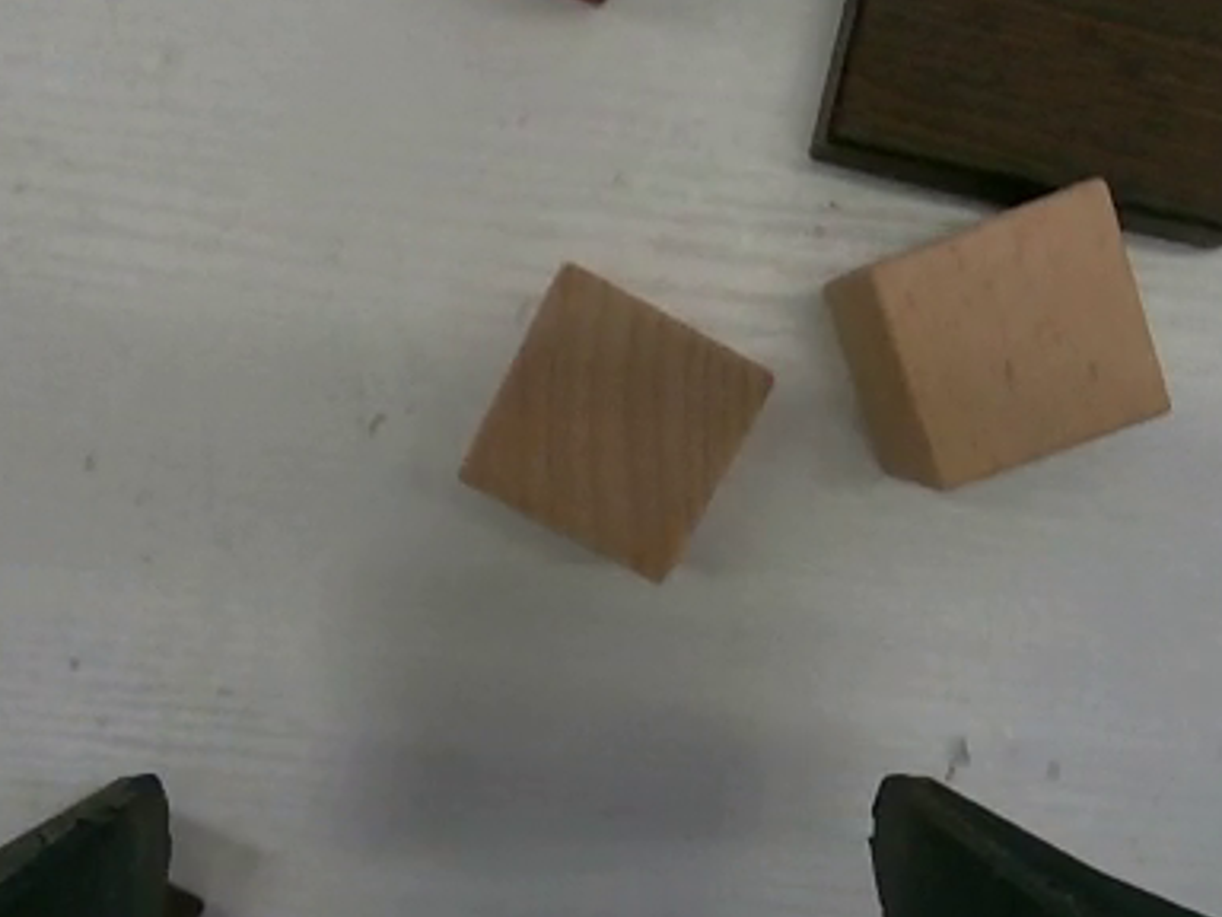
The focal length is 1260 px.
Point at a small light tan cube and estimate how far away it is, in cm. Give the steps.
Pixel: (997, 342)
Opposite edges: (857, 389), (1138, 295)
Apparent span = sqrt((1138 - 857)**2 + (389 - 295)**2) = 296 px
Real span ~ 3.6 cm
Depth = focal length * real span / apparent span = 1260 * 3.6 / 296 = 15.3 cm
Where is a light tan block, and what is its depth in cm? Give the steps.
Pixel: (622, 415)
Opposite edges: (559, 529), (671, 318)
Apparent span = sqrt((671 - 559)**2 + (529 - 318)**2) = 239 px
Real span ~ 2.9 cm
Depth = focal length * real span / apparent span = 1260 * 2.9 / 239 = 15.3 cm
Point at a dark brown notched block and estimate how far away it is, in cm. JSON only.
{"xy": [1010, 71], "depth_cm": 15.8}
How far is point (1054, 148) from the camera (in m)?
0.16
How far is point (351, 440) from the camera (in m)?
0.18
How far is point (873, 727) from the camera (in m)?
0.19
